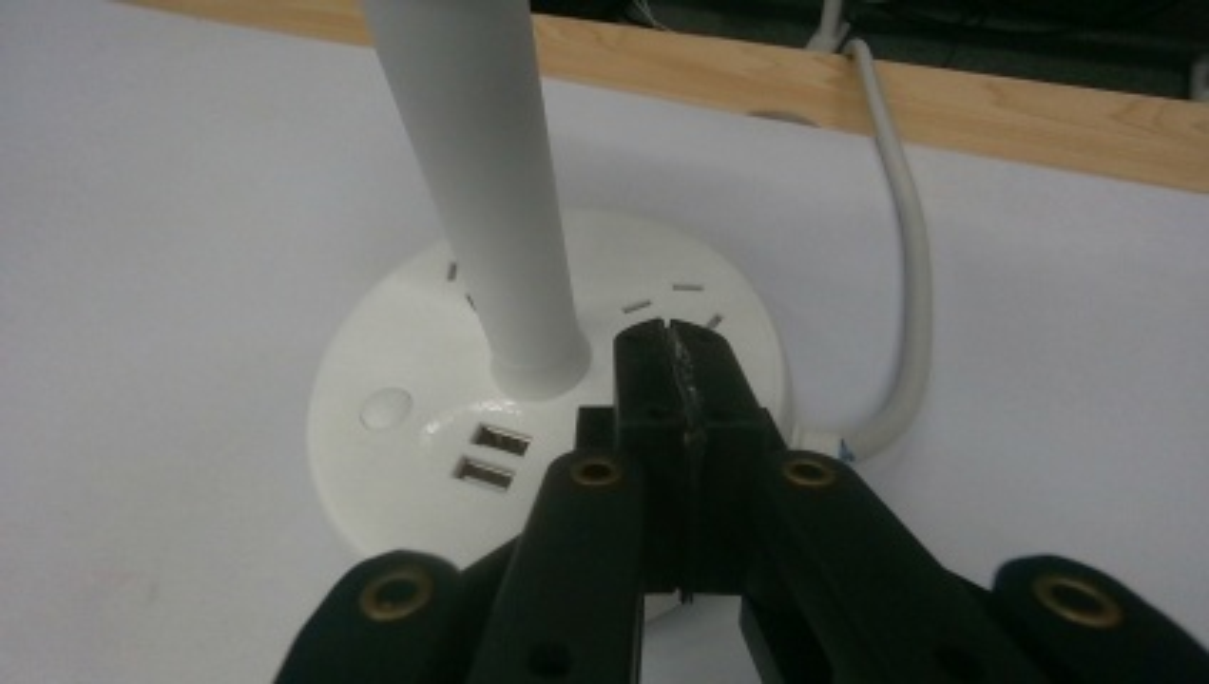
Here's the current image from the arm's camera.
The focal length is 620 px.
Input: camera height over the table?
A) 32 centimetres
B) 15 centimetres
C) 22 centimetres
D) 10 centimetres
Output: B)
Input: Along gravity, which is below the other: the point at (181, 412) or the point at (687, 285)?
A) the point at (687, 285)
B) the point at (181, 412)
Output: B)
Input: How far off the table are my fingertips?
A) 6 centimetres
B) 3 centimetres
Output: A)
